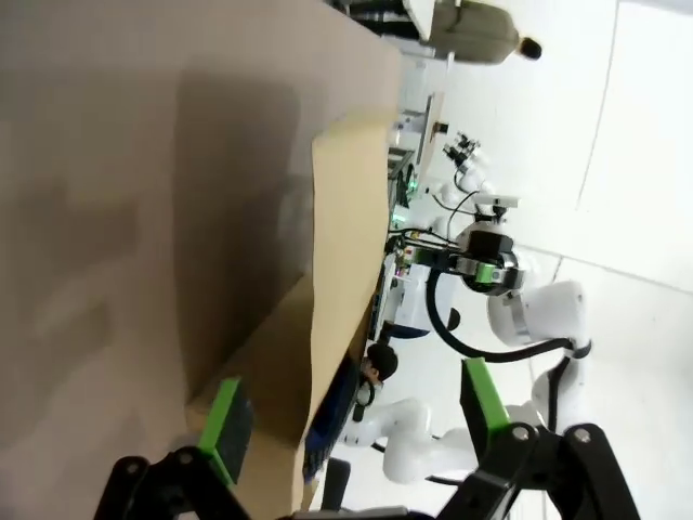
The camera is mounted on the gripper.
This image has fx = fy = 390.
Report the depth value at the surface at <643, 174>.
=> 320.9 centimeters.
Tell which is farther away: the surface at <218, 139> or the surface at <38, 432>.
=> The surface at <218, 139>.
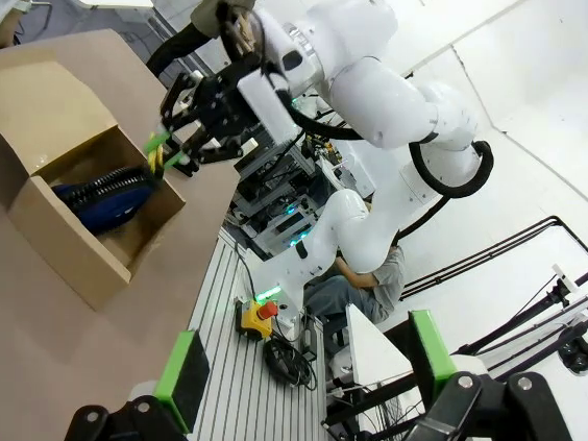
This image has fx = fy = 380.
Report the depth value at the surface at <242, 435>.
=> 71.2 centimeters.
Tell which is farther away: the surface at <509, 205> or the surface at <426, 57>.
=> The surface at <426, 57>.
